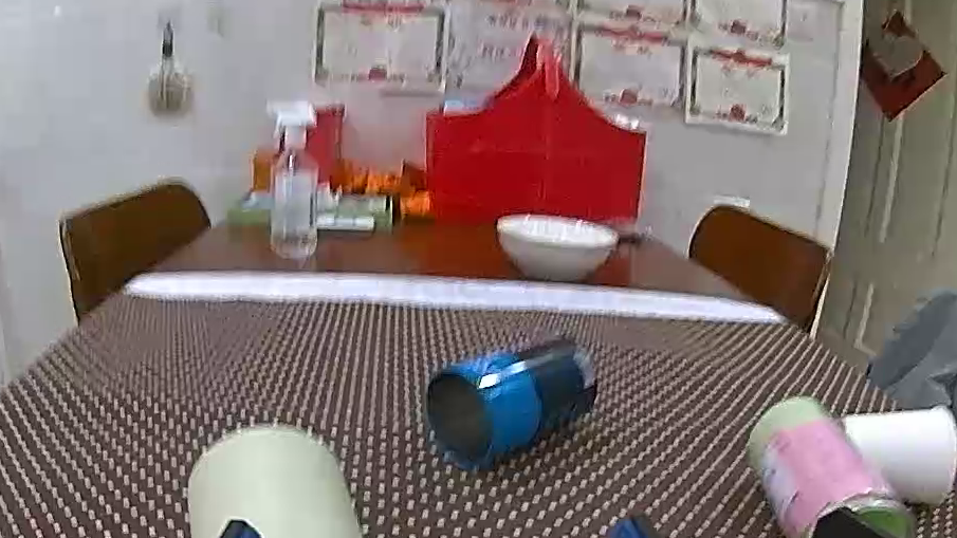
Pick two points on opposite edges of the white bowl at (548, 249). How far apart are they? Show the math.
True span ≈ 15.1 cm
Edge pixels: (500, 243), (610, 254)
Span in pixels = √((610 - 500)² + (254 - 243)²) = 111 px
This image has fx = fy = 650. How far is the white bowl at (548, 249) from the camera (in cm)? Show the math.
Distance = focal length × true span / span in pixels = 650 × 15.1 / 111 = 88.4 cm
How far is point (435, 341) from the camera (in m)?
0.631
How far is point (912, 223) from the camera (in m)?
1.894
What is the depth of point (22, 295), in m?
1.399
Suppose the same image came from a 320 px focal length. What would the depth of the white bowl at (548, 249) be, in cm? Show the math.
Distance = focal length × true span / span in pixels = 320 × 15.1 / 111 = 43.5 cm
